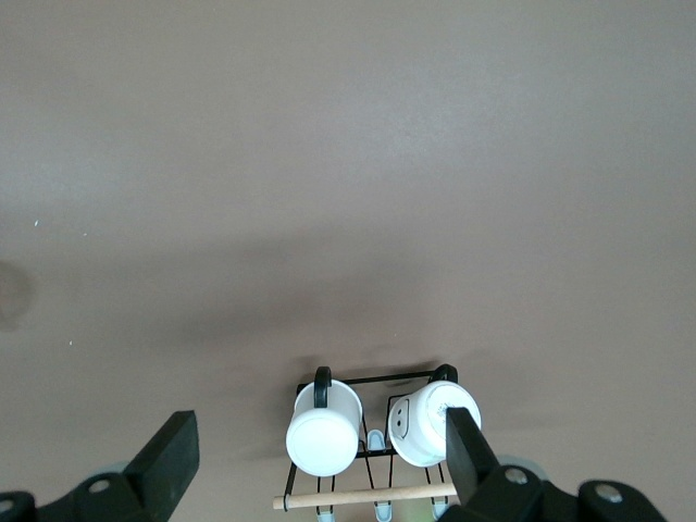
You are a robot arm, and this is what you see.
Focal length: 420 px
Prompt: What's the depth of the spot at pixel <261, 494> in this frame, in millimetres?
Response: Depth: 682 millimetres.

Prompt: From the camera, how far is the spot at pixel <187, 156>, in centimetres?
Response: The depth is 57.5 centimetres.

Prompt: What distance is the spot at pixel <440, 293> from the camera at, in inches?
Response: Somewhere near 23.9 inches.

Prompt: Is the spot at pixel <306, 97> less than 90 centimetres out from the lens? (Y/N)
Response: Y.

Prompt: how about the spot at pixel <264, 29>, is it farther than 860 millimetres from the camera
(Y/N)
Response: N.

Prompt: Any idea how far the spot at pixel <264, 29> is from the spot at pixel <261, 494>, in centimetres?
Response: About 69.4 centimetres.

